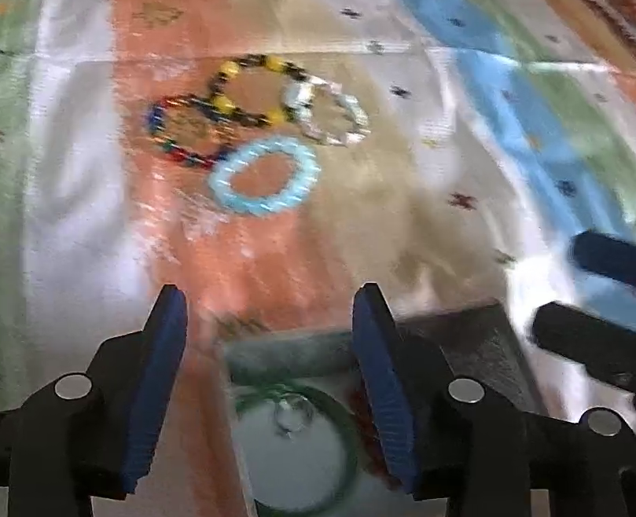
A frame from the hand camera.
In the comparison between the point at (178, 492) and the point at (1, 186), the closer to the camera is the point at (178, 492).
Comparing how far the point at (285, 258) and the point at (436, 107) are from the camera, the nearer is the point at (285, 258).
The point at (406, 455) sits 76 millimeters from the camera.
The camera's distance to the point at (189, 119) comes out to 321 millimeters.
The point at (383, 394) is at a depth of 95 millimeters.
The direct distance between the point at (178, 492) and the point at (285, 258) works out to 150 millimeters.
